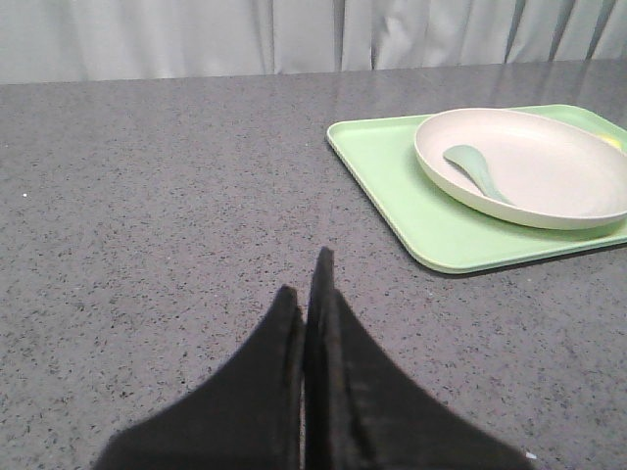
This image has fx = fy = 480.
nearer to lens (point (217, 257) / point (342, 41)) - Point (217, 257)
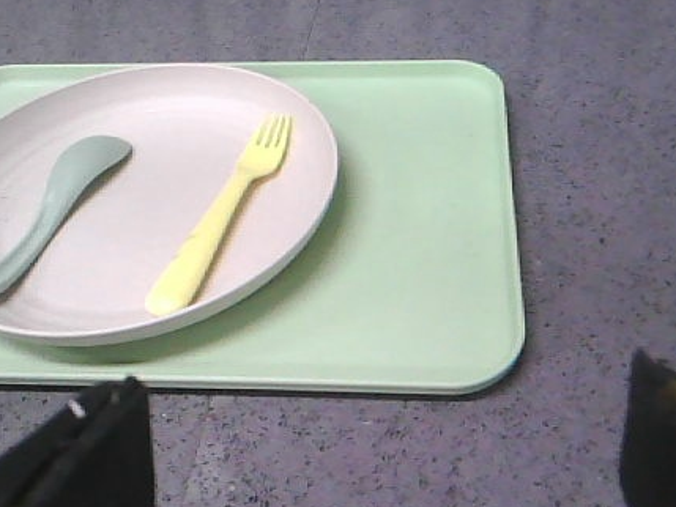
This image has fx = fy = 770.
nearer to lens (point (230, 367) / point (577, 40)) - Point (230, 367)
